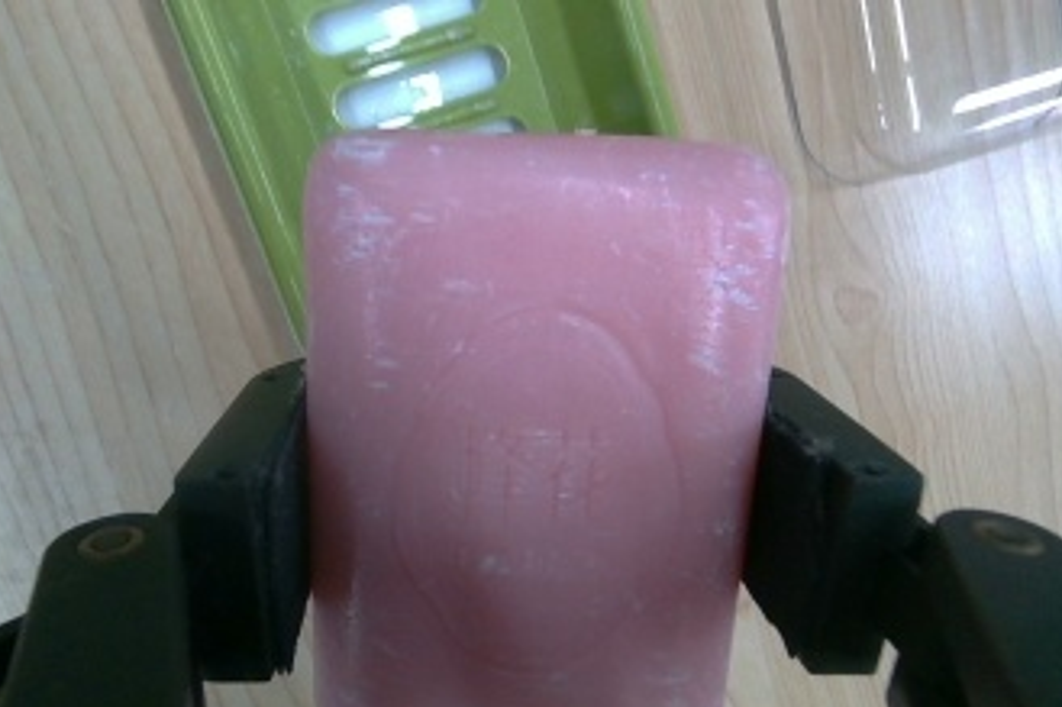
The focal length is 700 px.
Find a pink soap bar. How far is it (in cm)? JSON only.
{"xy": [547, 269], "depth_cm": 6.9}
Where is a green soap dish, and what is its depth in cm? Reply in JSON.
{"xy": [314, 69], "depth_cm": 16.0}
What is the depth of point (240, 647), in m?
0.069
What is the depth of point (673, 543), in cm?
7.6
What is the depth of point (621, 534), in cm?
7.5
